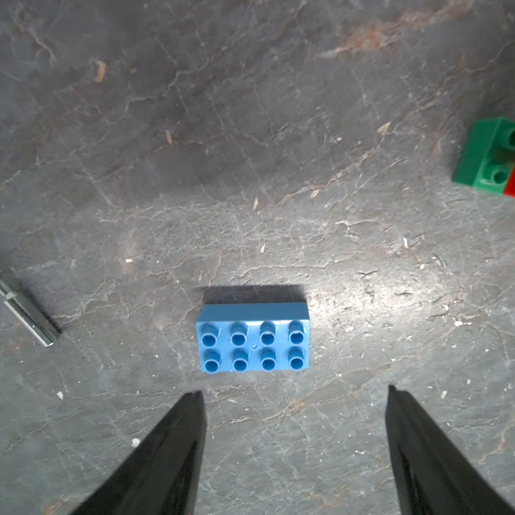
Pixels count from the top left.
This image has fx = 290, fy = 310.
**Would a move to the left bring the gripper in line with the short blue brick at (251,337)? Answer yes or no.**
Yes

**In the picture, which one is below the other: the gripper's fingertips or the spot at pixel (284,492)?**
The spot at pixel (284,492)

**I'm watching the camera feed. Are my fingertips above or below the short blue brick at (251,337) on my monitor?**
Below

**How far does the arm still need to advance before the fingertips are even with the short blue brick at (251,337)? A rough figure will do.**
6 centimeters

